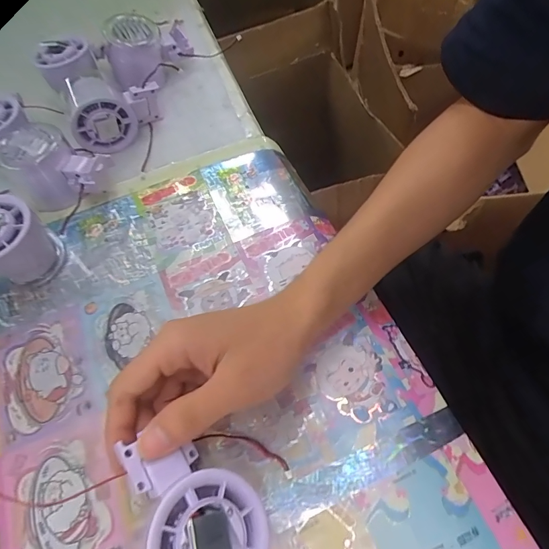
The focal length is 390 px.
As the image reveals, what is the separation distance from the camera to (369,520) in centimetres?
23.0

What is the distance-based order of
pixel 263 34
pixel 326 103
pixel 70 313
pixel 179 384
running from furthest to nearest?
pixel 326 103
pixel 263 34
pixel 70 313
pixel 179 384

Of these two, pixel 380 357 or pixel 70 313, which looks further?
pixel 70 313

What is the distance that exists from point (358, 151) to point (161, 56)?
1.688 ft

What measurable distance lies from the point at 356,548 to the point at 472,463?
0.092 meters

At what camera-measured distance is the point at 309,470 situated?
0.246 meters

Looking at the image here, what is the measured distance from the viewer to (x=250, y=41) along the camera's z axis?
0.727 meters

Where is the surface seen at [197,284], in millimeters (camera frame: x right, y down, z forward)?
(-62, 8, 315)

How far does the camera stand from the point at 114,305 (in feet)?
1.016

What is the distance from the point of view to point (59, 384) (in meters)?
0.282

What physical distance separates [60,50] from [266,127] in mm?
484

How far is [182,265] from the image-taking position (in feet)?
1.067

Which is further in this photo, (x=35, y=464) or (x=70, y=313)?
(x=70, y=313)

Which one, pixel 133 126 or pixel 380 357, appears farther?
pixel 133 126

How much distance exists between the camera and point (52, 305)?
0.314m

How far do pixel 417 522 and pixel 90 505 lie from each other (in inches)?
7.80

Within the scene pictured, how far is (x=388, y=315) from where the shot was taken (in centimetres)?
31.1

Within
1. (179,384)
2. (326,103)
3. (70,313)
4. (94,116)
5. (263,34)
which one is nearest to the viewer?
(179,384)

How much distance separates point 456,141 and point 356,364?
17.9cm

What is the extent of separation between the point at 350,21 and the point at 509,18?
3.420 feet

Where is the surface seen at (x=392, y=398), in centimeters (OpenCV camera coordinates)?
(8.0, 8.4, 26.6)

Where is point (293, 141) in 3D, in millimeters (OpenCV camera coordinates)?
(43, -298, 880)

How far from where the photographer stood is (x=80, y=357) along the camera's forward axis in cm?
29.0
